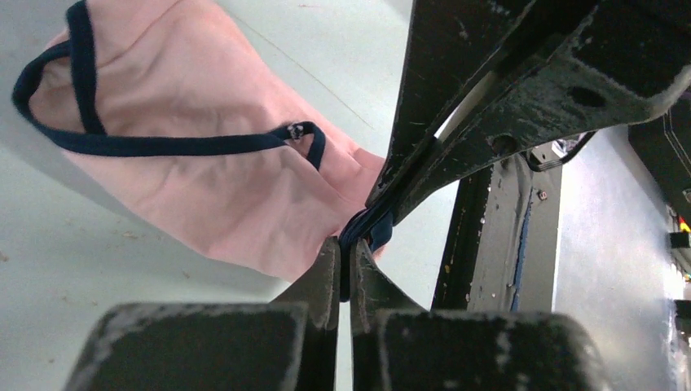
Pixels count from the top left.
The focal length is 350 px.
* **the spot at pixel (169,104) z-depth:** 15.6 centimetres.
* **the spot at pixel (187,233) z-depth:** 15.5 centimetres.
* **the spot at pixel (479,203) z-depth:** 30.3 centimetres.
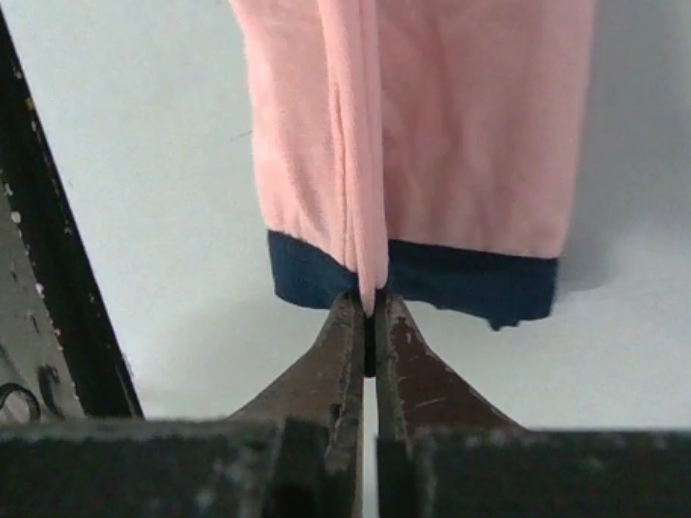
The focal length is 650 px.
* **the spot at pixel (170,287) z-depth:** 24.8 centimetres.
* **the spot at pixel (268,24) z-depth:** 17.1 centimetres.
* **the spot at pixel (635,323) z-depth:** 16.0 centimetres.
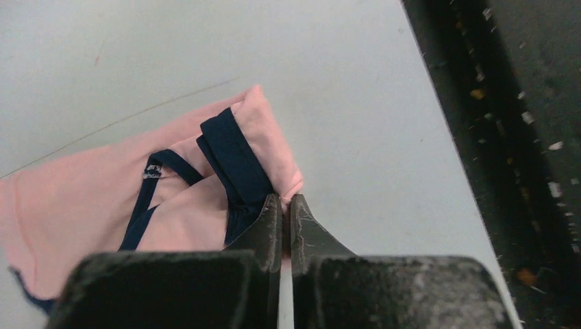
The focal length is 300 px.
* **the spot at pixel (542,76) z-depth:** 13.9 centimetres.
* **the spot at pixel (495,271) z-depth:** 14.4 centimetres.
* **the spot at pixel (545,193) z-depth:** 14.4 centimetres.
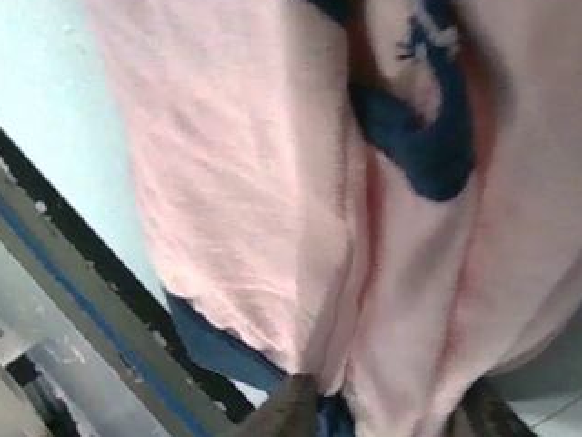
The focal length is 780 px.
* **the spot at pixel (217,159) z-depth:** 11.6 centimetres.
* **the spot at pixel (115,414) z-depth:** 54.4 centimetres.
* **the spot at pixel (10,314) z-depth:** 69.4 centimetres.
